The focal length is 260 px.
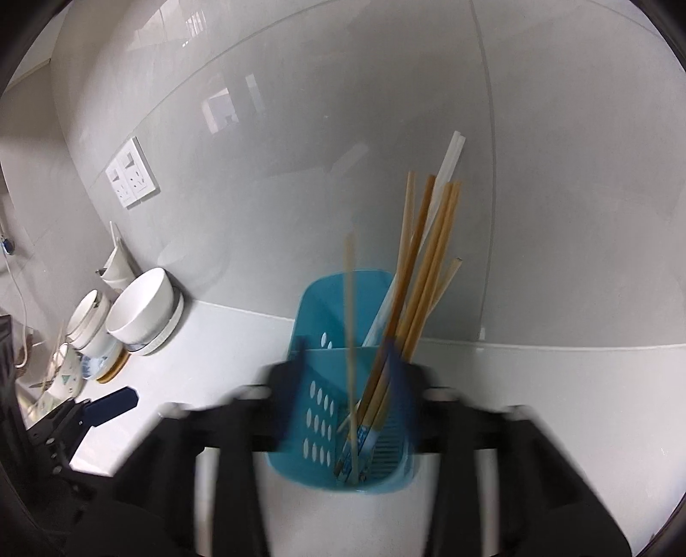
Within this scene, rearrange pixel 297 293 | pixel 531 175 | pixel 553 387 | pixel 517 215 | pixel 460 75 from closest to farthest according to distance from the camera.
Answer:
pixel 460 75 → pixel 531 175 → pixel 517 215 → pixel 553 387 → pixel 297 293

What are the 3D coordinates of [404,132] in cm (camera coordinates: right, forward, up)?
(3.7, 15.4, 9.8)

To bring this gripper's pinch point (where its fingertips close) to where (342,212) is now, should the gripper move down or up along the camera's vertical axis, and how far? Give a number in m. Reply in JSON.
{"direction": "up", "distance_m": 0.093}

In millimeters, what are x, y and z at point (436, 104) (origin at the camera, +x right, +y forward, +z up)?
(55, 132, 110)

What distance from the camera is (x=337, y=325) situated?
24.5cm

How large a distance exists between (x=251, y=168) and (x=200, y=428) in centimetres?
21.8

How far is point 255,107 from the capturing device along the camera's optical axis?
0.558 ft

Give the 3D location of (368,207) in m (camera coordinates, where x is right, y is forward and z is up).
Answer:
(0.015, 0.207, 0.058)

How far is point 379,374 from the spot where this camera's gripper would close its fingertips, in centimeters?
4.1

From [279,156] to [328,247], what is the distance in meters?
0.10

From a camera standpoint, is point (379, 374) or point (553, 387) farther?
point (553, 387)

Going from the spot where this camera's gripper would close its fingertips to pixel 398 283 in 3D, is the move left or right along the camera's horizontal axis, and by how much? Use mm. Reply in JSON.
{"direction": "right", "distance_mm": 26}

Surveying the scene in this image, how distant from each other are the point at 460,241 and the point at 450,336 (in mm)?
132

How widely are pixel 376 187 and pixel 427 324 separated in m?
0.16

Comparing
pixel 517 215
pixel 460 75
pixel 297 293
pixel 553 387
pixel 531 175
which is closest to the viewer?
pixel 460 75

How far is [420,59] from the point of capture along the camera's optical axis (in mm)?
114

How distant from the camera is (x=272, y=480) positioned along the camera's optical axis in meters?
0.21

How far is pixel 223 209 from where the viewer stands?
0.874 feet

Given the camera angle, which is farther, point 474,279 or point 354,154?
point 474,279

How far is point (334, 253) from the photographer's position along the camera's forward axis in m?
0.26

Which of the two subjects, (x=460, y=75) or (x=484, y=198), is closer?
(x=460, y=75)

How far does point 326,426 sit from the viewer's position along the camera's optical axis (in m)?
0.20

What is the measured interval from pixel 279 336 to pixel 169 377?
221 millimetres

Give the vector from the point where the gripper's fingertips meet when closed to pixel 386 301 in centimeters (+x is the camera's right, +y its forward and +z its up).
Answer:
(2.6, 6.5, 2.0)

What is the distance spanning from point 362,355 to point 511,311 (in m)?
0.16

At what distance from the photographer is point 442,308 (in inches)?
10.10

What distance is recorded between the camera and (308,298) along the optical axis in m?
0.21
